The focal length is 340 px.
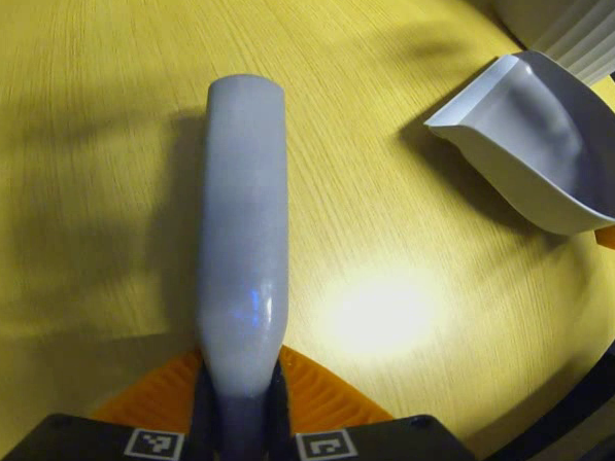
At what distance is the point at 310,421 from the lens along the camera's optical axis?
8.7 cm

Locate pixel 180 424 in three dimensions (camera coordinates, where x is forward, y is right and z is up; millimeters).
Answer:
(76, -33, -66)

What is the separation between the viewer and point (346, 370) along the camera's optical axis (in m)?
0.170

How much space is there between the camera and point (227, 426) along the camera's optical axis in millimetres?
95

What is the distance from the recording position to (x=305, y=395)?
0.330 feet

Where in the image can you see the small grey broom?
[244,237]

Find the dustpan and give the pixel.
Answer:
[543, 143]

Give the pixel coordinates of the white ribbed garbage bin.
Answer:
[574, 4]

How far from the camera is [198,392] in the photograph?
0.308 ft

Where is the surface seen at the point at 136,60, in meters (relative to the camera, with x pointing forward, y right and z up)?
(0.147, -0.095, 0.111)

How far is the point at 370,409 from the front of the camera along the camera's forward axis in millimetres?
93

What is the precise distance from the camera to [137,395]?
0.280 feet

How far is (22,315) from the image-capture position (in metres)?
0.120

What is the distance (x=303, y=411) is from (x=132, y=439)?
0.174ft

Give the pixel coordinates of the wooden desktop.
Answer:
[48, 184]
